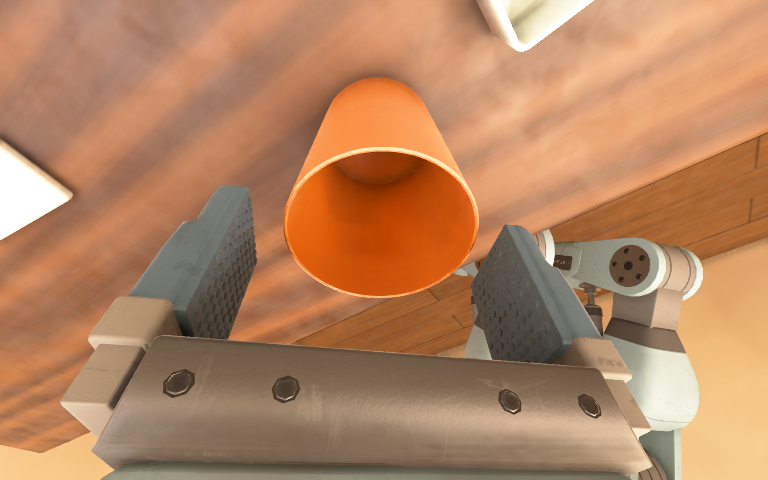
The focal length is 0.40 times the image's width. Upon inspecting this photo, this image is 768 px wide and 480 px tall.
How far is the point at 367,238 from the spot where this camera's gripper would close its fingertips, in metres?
0.047

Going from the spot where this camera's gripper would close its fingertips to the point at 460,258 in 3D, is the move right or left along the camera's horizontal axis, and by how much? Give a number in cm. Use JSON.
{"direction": "right", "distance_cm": 3.6}

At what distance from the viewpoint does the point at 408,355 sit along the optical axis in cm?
6.7

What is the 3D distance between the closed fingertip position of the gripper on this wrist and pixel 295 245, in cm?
3.4

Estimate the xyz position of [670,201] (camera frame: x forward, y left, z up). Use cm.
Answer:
(116.6, -103.4, 13.9)

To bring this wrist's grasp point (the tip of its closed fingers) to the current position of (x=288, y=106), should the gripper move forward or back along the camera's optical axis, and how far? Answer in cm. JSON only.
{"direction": "forward", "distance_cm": 5.9}

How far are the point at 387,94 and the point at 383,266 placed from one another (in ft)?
0.273

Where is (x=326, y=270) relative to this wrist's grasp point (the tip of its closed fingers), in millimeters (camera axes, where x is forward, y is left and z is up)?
(18, 23, -13)

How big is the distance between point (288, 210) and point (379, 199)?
0.308ft

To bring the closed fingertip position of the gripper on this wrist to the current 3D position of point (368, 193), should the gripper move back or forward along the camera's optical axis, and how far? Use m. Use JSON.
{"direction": "forward", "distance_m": 0.077}

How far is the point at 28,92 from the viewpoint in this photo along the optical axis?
0.595ft

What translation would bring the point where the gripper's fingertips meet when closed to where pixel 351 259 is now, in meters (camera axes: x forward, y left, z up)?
(0.032, 0.013, -0.009)

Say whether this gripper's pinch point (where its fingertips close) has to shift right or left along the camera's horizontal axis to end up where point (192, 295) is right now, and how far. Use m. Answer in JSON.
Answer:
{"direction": "left", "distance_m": 0.042}

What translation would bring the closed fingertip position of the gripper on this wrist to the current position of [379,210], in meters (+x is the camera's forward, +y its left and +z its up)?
(0.066, 0.000, 0.019)

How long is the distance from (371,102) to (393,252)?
2.91 inches

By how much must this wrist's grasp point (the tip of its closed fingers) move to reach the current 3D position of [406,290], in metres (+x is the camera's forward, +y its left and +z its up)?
(0.020, -0.014, -0.022)

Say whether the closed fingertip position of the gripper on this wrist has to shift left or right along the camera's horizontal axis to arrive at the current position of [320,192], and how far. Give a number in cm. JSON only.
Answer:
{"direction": "left", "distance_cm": 3.1}

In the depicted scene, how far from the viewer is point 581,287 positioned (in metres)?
0.857

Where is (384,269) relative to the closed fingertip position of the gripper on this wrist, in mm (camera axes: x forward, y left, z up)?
(32, -3, -14)

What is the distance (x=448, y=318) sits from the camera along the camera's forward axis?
1.603 meters
